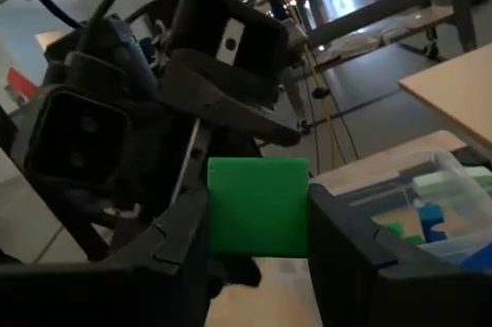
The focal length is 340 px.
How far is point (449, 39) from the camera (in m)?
2.678
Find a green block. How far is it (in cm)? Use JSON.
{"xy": [257, 185], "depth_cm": 9.7}
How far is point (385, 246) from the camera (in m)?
0.065
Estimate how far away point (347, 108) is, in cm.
273.6
